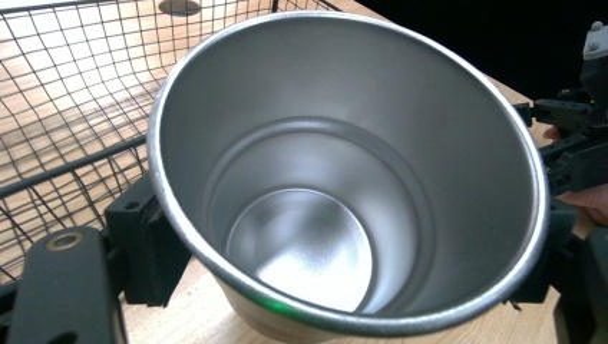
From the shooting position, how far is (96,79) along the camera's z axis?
0.901 ft

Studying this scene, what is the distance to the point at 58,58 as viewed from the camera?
284mm

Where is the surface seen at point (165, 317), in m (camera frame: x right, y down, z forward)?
(-0.074, 0.078, 0.166)

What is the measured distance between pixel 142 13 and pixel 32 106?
0.180m

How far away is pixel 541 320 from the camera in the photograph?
0.198m

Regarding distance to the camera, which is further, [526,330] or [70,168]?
[526,330]

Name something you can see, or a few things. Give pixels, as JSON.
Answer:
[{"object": "black wire basket", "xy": [63, 108]}, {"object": "shiny steel cup", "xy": [344, 178]}]

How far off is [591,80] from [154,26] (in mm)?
394

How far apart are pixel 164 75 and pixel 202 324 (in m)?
0.229

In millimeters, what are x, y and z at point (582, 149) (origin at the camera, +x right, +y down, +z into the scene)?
(187, -15, 207)

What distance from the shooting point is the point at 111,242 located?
0.227ft

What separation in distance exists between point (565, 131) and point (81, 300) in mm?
335

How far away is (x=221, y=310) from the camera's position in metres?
0.173

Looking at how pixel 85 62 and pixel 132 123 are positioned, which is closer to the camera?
pixel 132 123

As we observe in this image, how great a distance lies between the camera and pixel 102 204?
200 millimetres

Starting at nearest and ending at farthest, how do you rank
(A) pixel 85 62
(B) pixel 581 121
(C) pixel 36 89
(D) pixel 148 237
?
(D) pixel 148 237, (B) pixel 581 121, (C) pixel 36 89, (A) pixel 85 62

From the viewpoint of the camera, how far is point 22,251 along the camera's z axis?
0.574 ft

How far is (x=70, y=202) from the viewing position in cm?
19.8
